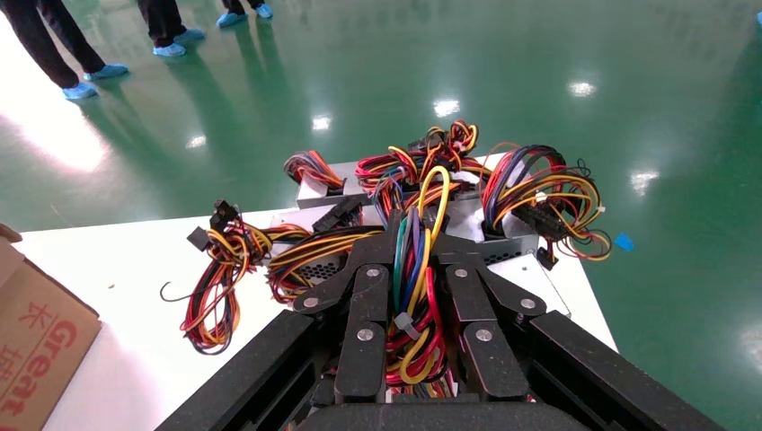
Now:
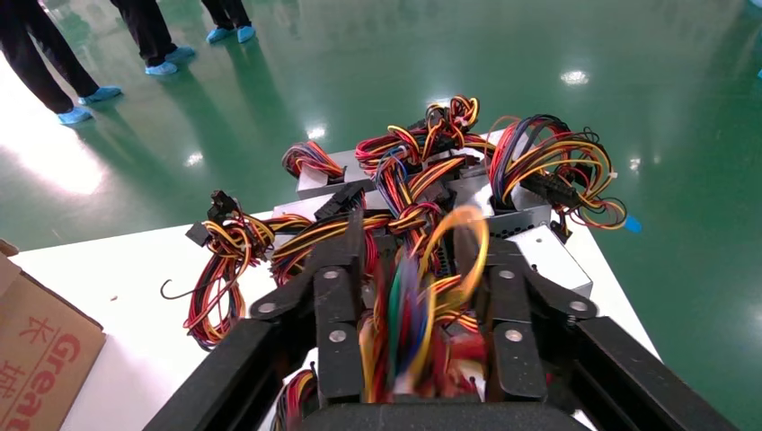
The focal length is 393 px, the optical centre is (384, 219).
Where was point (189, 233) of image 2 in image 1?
[190, 237]
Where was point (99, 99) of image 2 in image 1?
[104, 76]
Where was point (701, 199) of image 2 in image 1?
[694, 222]
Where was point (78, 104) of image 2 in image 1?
[83, 80]
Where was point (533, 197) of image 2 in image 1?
[522, 225]
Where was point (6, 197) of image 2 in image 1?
[6, 168]
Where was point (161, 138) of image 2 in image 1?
[165, 121]
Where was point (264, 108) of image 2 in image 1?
[270, 97]
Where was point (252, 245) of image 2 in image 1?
[250, 253]
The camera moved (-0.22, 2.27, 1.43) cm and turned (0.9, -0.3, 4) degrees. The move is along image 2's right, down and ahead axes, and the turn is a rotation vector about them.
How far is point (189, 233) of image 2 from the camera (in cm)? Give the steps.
Match in image 1: (190, 237)
Lens distortion: small
With the camera's turn undone = (190, 237) rotated by (-0.9, 0.3, -4) degrees = (194, 257)
Disparity in y = 257 - 233 = 24 px
Pixels from centre = 257 - 219 = 38 px
Depth = (focal length * move down - pixels from centre * move ahead) / disparity = (393 * 2.27 - 38 * 1.43) / 24 = (892.11 - 54.34) / 24 = 837.77 / 24 = 34.9 cm
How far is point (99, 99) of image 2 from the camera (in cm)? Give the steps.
Match in image 1: (104, 76)
Lens distortion: small
With the camera's turn undone = (104, 76) rotated by (-0.9, 0.3, -4) degrees = (100, 103)
Disparity in y = 103 - 99 = 4 px, too small to triangulate
Estimated depth: about 290.6 cm
